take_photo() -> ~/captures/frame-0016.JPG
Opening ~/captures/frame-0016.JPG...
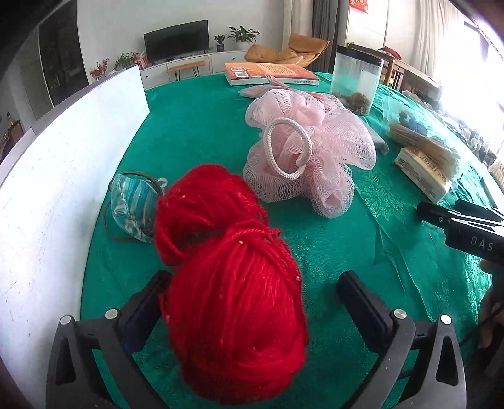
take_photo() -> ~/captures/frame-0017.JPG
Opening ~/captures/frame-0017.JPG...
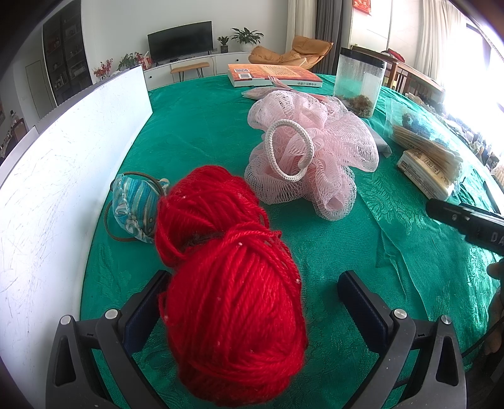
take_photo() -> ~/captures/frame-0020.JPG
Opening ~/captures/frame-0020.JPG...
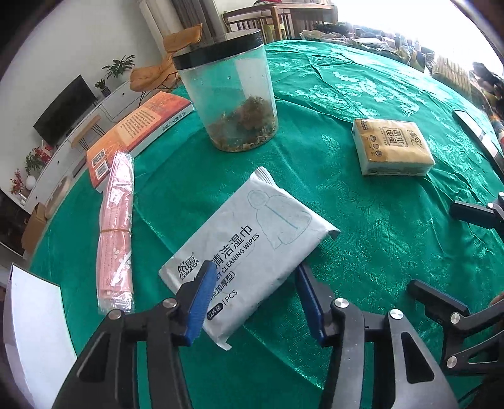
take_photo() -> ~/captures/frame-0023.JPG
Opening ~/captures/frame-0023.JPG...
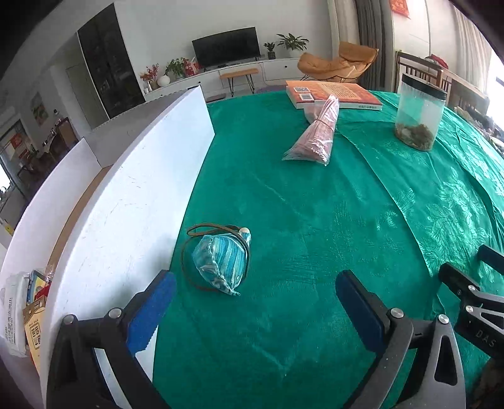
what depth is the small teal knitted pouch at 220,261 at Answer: 12.6 cm
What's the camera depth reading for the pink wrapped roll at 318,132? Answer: 22.1 cm
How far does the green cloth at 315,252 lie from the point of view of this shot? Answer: 15.5 cm
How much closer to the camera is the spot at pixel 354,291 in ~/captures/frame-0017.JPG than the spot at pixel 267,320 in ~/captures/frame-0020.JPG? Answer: 3.2 cm
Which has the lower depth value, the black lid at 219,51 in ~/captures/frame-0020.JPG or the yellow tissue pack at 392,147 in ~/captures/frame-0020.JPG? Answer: the black lid
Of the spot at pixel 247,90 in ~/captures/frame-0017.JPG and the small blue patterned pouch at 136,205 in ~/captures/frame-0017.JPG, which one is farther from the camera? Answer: the spot at pixel 247,90 in ~/captures/frame-0017.JPG
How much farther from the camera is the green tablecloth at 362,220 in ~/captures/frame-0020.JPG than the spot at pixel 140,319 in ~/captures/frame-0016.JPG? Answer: 6.8 cm
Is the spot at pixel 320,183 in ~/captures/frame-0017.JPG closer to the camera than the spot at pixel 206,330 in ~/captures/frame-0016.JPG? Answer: no
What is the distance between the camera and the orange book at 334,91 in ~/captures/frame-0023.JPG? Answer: 34.9 cm
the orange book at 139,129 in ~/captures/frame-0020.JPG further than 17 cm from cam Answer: yes
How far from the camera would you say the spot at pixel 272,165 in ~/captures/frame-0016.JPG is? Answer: 9.7 cm
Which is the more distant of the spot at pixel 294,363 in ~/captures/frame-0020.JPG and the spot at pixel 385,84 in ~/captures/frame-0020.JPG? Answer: the spot at pixel 385,84 in ~/captures/frame-0020.JPG
